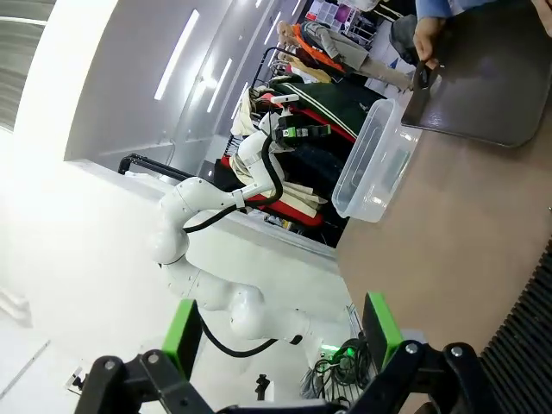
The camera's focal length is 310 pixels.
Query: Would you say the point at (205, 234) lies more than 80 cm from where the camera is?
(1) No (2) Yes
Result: 2
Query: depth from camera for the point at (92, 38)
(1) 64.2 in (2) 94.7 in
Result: 1
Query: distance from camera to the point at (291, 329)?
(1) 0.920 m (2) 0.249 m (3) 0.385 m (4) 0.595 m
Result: 1
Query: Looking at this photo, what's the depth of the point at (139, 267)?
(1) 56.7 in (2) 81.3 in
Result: 2
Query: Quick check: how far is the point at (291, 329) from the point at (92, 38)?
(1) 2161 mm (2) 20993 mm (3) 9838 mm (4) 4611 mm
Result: 1
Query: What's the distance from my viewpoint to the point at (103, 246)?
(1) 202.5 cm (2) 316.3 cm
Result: 1
